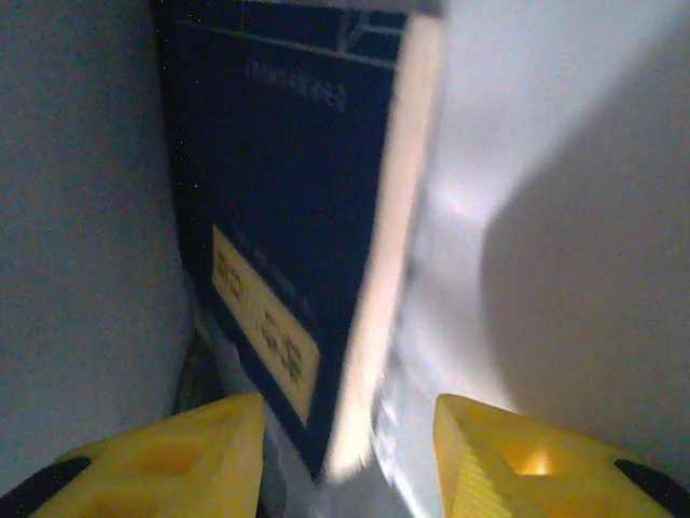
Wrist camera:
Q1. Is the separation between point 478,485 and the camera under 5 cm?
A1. No

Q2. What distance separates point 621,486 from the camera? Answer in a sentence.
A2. It's about 5.8 cm away.

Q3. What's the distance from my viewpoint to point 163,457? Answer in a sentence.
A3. The camera is 7.1 cm from point 163,457.

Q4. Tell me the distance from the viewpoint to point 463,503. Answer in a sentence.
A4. I'd say 7.3 cm.

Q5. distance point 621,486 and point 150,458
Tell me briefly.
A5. Just about 7.2 cm.

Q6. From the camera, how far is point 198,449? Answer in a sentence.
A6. The depth is 6.9 cm.

